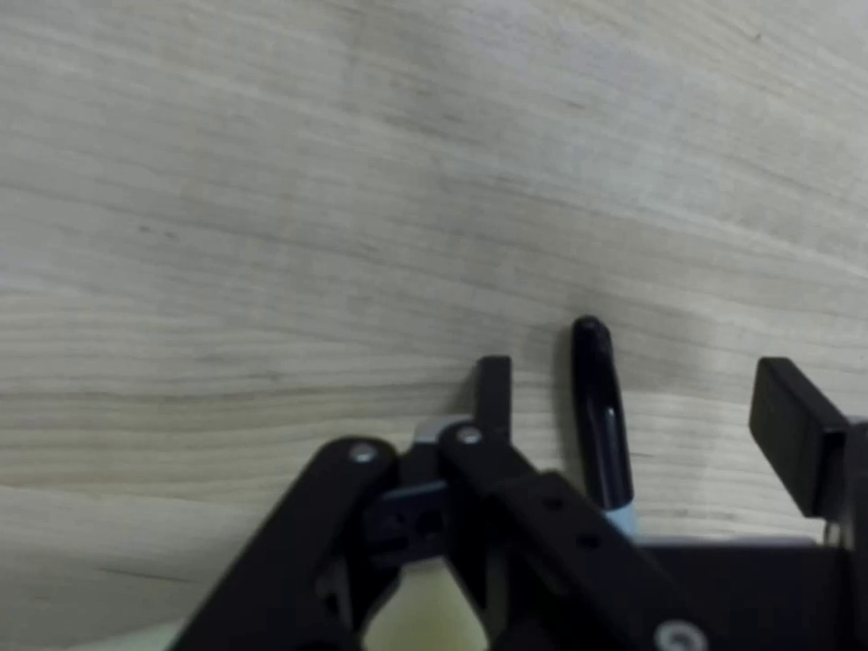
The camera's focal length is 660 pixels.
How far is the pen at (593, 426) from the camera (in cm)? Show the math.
Actual span ~ 1.2 cm
Opposite edges: (575, 429), (625, 422)
Apparent span = sqrt((625 - 575)**2 + (429 - 422)**2) = 50 px
Distance from the camera = focal length * actual span / apparent span = 660 * 1.2 / 50 = 15.8 cm
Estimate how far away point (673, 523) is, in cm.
19.0
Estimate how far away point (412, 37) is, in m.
0.142
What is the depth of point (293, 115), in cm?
13.9
